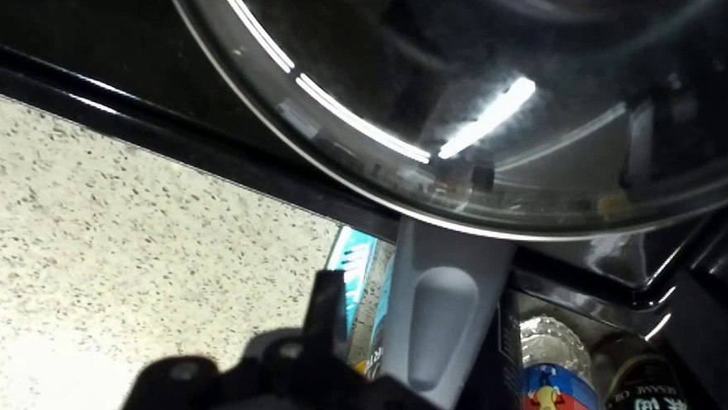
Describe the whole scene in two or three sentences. A pan with a shiny glass lid and a grey handle sits on a glossy black surface that looks like a stovetop. Beside it is a pale speckled countertop, with several bottles or containers near the handle, including one labelled as sesame oil. Dark gripper parts show along the bottom edge.
Estimate how far the spot at pixel <97, 313> lies from the grey handle at <440, 316> in the physical scene. [mm] Reply in plain English. Roughly 337 mm.
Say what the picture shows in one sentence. The picture shows a close view of a glass-lidded pan on a black stovetop, next to a speckled counter with some bottles on it.
Which is more close to camera, the spot at pixel <126, 161> or the spot at pixel <630, 39>? Reply in plain English. The spot at pixel <630, 39> is closer to the camera.
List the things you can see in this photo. A lidded pan with a grey handle, a black stovetop, a speckled countertop, several bottles or containers, and dark gripper parts.
